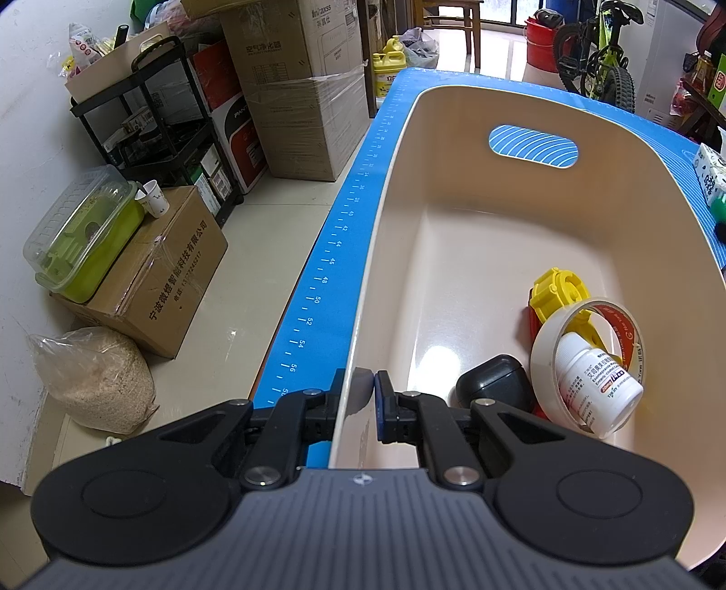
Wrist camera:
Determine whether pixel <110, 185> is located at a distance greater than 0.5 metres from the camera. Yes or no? yes
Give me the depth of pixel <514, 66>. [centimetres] Pixel <514, 66> sits about 158.5 centimetres away.
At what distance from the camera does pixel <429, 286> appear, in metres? Roughly 0.253 metres from the viewpoint.
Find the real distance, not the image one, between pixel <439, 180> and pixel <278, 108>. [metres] roughly 0.776 metres
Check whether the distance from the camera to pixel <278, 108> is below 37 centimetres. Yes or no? no
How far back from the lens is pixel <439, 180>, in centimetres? Depth: 27.7 centimetres.
